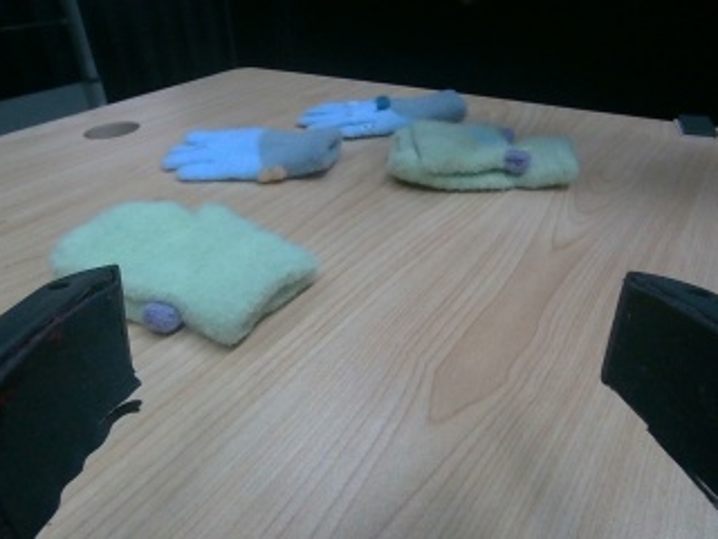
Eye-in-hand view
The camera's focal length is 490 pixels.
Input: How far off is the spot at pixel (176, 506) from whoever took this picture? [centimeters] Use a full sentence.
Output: The camera sees the spot at pixel (176, 506) at a depth of 13.4cm.
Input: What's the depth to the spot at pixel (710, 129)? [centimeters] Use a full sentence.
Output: The depth of the spot at pixel (710, 129) is 39.5cm.
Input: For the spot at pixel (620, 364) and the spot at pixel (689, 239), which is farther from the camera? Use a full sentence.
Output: Comparing how far the spot at pixel (620, 364) and the spot at pixel (689, 239) are from the camera, the farther is the spot at pixel (689, 239).
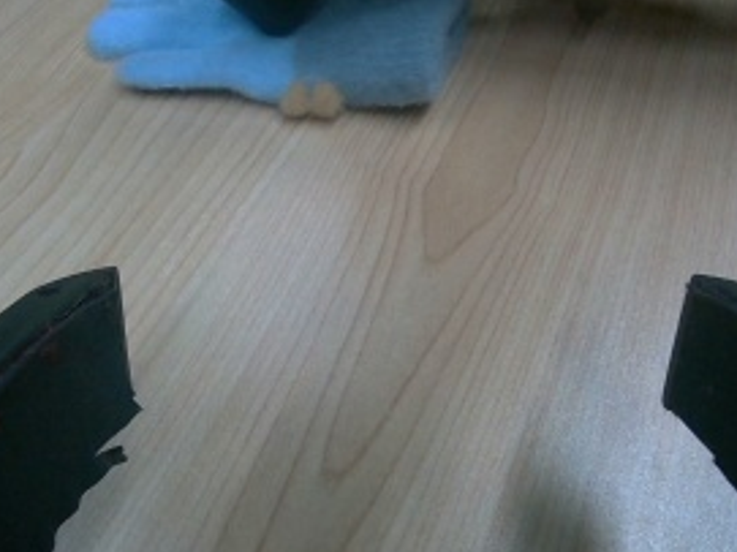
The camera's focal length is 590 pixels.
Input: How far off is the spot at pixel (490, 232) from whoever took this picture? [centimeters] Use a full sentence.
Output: The camera sees the spot at pixel (490, 232) at a depth of 15.3cm.
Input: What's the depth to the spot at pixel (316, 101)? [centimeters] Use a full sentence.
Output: The depth of the spot at pixel (316, 101) is 17.6cm.
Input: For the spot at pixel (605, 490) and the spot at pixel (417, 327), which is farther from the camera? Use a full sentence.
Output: Comparing how far the spot at pixel (605, 490) and the spot at pixel (417, 327) are from the camera, the farther is the spot at pixel (417, 327).
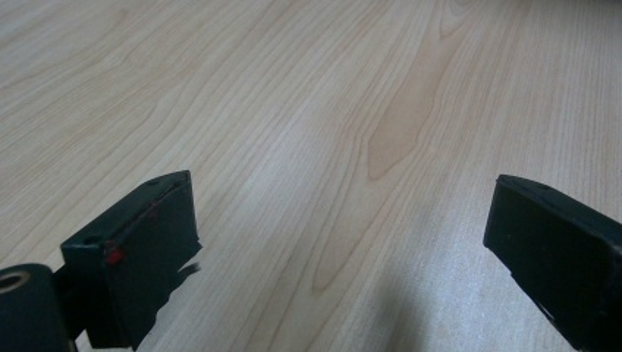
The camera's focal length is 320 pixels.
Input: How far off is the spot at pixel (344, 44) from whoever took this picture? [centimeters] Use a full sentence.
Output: The camera sees the spot at pixel (344, 44) at a depth of 21.2cm.
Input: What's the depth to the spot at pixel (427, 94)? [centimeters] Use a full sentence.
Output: The depth of the spot at pixel (427, 94) is 18.5cm.
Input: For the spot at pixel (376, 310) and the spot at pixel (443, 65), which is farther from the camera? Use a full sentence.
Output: Comparing how far the spot at pixel (376, 310) and the spot at pixel (443, 65) are from the camera, the farther is the spot at pixel (443, 65).
